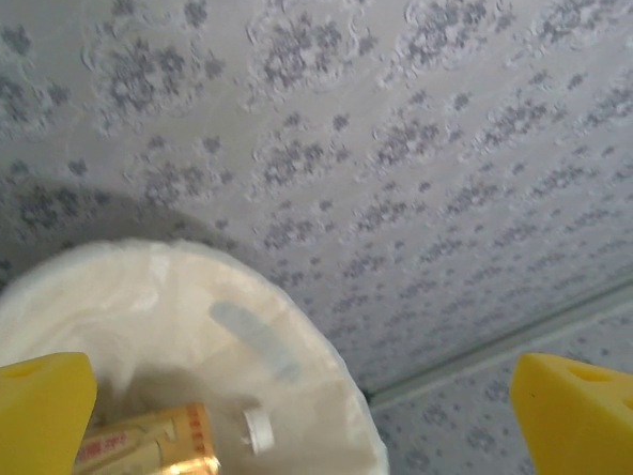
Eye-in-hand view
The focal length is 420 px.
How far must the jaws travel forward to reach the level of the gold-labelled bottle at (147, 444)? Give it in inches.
Along the gripper's pointing direction, the gold-labelled bottle at (147, 444) lies ahead of the fingertips by 4.9 in.

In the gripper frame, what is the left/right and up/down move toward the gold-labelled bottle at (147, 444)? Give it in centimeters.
Aligning the claw with the gold-labelled bottle at (147, 444) in the gripper's frame takes 10.7 cm left and 19.5 cm down.

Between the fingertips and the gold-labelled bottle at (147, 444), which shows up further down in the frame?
The gold-labelled bottle at (147, 444) is further down in the frame.

